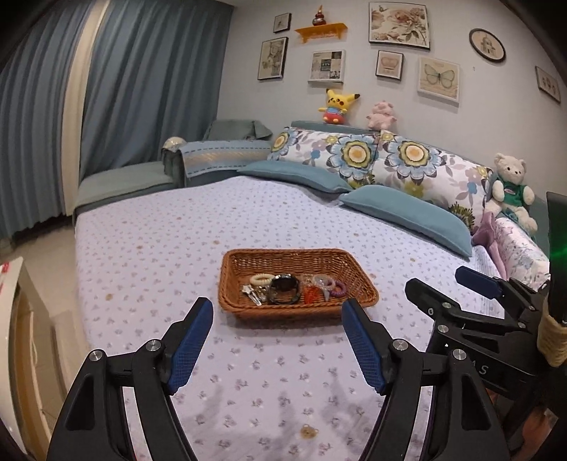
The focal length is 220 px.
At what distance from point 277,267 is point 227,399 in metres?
0.312

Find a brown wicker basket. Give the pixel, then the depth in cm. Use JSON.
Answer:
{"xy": [293, 310], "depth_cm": 33.2}

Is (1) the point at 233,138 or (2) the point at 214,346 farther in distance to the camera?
(1) the point at 233,138

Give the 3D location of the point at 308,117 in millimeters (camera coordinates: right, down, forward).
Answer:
(231, -991, 1520)

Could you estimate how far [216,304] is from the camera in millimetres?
397

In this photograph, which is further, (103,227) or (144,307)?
(103,227)

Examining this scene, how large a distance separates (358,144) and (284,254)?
3.086ft

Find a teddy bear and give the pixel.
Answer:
[510,188]

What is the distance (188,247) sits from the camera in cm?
56.7

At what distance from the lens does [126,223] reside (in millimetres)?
639

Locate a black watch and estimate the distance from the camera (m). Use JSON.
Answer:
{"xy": [284, 289], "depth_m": 0.419}

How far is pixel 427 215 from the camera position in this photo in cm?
75.8

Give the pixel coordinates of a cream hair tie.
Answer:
[261, 279]

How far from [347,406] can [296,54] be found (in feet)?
7.057

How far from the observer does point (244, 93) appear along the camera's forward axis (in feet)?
6.114

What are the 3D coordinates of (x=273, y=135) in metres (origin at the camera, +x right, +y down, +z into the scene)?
(-0.049, -0.956, 1.804)

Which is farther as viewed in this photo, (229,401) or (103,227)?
(103,227)

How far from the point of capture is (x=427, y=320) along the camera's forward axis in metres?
0.380

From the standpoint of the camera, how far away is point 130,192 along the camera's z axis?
3.500ft

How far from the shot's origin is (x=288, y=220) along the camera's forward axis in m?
0.813

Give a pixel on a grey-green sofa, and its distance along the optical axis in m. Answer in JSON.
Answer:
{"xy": [123, 180], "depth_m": 1.201}

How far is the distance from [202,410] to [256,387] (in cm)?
8.4

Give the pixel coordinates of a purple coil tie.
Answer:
[336,288]
